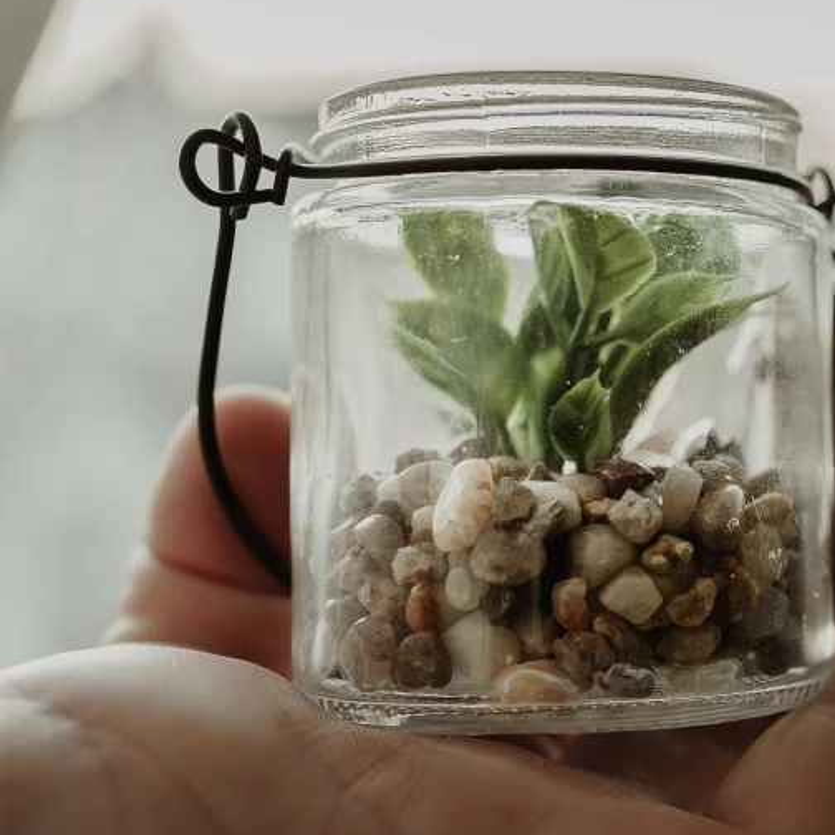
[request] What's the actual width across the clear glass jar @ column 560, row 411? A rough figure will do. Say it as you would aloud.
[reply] Six centimetres
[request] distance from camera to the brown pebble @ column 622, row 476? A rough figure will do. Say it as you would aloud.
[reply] Twenty-one centimetres
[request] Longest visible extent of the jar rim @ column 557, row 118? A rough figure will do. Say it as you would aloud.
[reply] Six centimetres
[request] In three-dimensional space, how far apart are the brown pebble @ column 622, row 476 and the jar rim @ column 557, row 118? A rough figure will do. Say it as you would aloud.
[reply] Four centimetres
